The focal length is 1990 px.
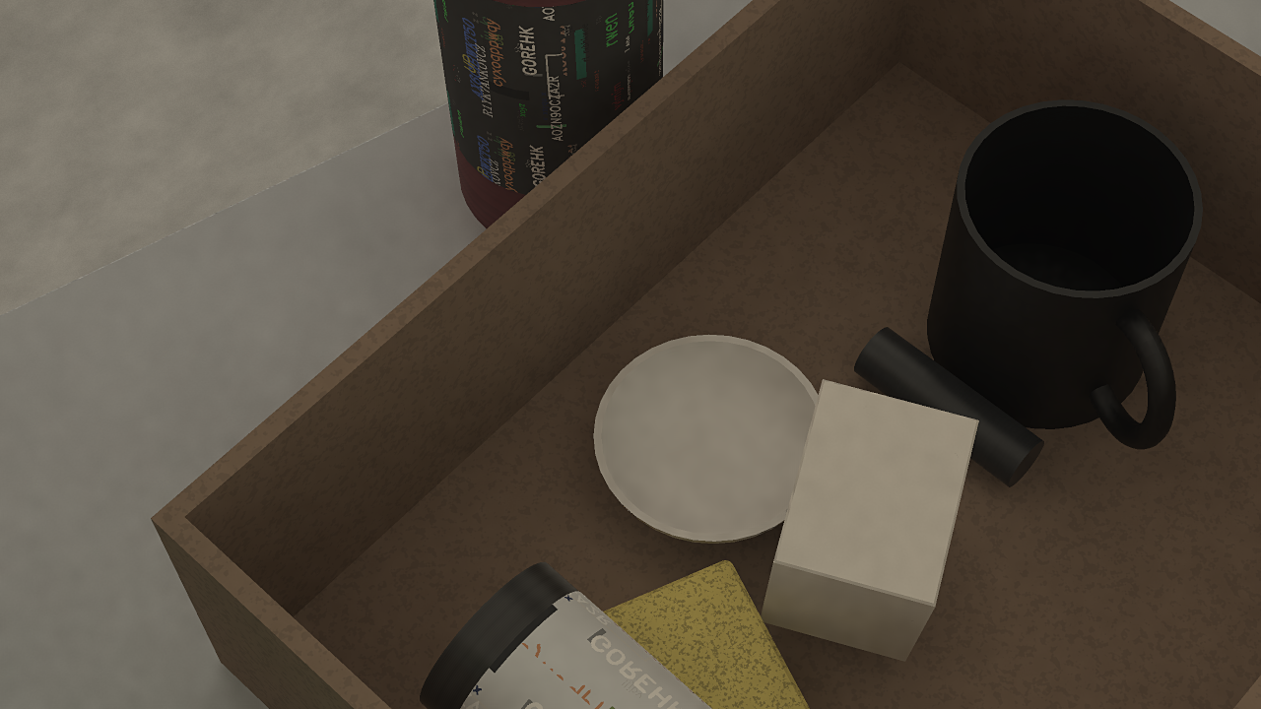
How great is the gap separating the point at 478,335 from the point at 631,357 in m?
0.099

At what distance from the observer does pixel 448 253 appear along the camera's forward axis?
83.8cm

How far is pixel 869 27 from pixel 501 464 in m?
0.240

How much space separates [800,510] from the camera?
2.171 feet

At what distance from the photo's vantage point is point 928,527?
660mm

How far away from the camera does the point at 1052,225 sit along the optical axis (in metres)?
0.816

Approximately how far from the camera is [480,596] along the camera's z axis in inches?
29.66

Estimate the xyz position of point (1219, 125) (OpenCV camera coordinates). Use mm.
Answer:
(225, -88, 763)

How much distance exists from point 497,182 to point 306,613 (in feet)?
0.620

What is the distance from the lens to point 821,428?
673mm

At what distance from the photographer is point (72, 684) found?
740mm

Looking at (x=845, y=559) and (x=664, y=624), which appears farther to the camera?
(x=664, y=624)

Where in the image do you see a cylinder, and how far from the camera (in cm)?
(949,393), 77.1 cm

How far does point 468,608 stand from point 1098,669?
0.235 meters

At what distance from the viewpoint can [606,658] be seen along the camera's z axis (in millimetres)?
634

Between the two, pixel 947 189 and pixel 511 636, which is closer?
pixel 511 636

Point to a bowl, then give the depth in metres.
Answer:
[705,437], 0.783 metres

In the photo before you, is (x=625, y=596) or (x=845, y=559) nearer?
(x=845, y=559)

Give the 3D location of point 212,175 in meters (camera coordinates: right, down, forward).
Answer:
(-0.273, -0.117, 1.302)
